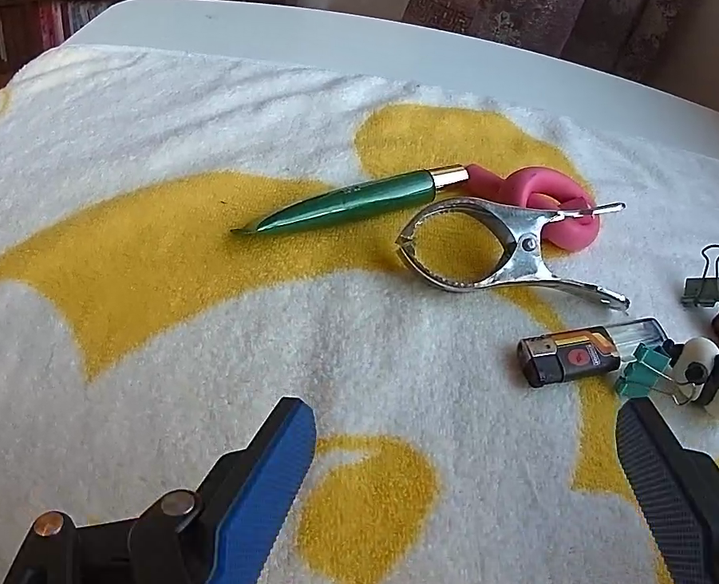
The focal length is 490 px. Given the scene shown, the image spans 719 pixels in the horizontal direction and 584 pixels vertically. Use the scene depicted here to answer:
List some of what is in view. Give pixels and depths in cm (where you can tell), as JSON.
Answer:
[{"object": "green pen", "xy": [346, 208], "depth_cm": 22.5}, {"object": "black binder clip", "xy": [709, 280], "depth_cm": 22.5}, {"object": "metal clamp", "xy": [498, 256]}, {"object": "pink ring toy", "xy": [558, 198]}, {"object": "lighter", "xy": [570, 356], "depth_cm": 19.1}]

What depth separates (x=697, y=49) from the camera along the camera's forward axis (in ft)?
2.058

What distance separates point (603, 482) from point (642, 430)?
0.094 m

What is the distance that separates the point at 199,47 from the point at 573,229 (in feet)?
1.035

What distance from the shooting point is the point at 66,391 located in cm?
16.3

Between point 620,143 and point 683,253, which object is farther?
point 620,143

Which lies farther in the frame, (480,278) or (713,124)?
(713,124)

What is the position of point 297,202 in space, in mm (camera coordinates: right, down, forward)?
(-32, -44, 242)

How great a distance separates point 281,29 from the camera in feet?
1.261

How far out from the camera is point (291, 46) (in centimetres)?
36.4

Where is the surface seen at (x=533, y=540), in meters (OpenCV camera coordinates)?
(0.057, 0.089, 0.149)

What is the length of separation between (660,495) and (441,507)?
0.092 m

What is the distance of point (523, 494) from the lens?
0.527 feet

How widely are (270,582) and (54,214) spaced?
0.197 meters

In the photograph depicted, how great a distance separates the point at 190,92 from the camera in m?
0.297

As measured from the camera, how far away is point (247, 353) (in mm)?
186

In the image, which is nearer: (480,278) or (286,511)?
(286,511)

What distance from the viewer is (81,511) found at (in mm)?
137
